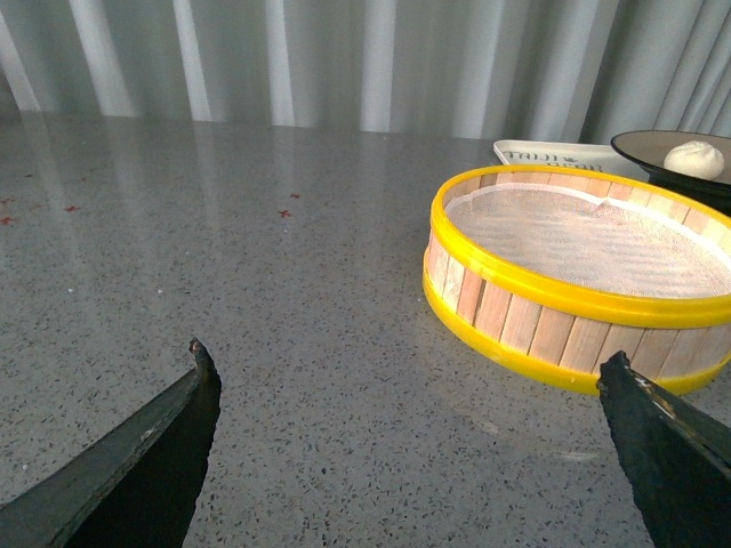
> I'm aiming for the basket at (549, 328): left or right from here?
Right for the basket at (549, 328).
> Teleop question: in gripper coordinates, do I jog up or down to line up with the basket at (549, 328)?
Move down.
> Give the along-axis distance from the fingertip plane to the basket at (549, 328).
It's 13 cm.
